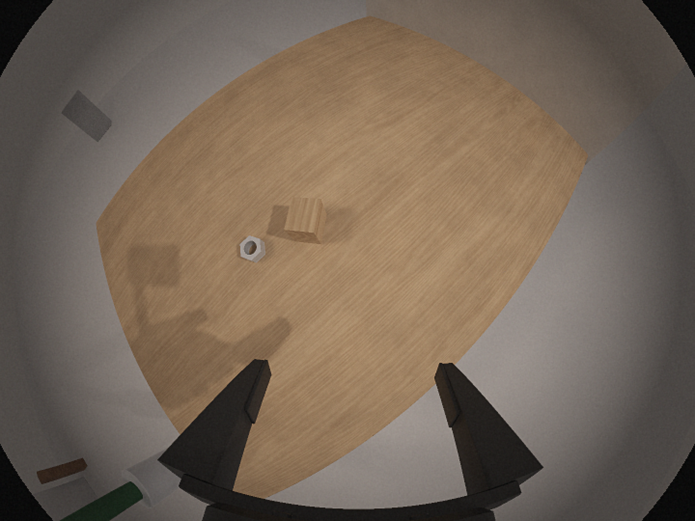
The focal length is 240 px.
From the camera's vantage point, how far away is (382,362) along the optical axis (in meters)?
0.233

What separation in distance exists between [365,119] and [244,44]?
213.6 cm

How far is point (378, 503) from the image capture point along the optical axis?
0.644m

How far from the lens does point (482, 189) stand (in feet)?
0.875

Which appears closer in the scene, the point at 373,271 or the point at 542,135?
the point at 373,271

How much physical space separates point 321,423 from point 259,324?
0.129 meters

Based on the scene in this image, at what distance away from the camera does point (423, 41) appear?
1.154 ft

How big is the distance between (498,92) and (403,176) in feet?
0.947

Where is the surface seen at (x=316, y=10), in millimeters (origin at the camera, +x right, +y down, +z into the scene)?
(-302, -2410, 1450)

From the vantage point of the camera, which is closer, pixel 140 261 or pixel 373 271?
pixel 373 271

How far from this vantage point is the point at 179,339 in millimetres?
254

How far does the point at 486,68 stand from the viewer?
32.5cm

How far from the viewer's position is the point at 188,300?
0.867 ft

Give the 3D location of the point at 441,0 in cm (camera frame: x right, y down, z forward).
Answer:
(18.2, -50.4, 25.2)

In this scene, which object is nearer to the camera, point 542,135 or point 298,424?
point 298,424

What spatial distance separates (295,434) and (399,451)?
75.0 centimetres

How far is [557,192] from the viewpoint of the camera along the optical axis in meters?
0.258
